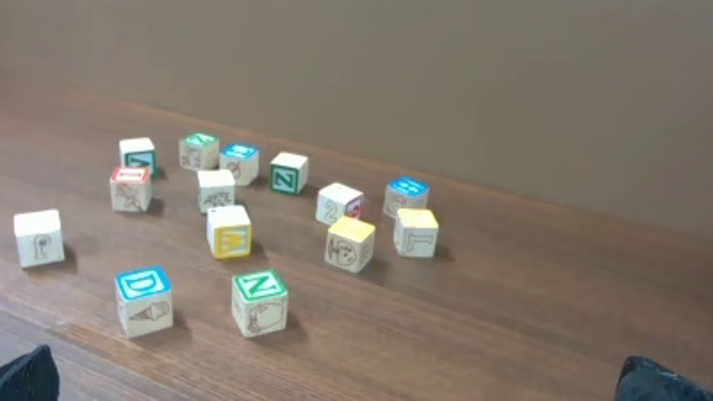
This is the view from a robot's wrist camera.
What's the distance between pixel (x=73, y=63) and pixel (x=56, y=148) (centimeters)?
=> I get 23 cm.
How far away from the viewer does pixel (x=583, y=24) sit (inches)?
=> 21 in.
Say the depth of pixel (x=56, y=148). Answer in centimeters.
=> Approximately 61 cm.
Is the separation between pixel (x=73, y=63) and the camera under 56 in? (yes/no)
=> yes
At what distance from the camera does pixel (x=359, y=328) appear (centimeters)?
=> Around 40 cm.
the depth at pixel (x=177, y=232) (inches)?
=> Around 19 in.
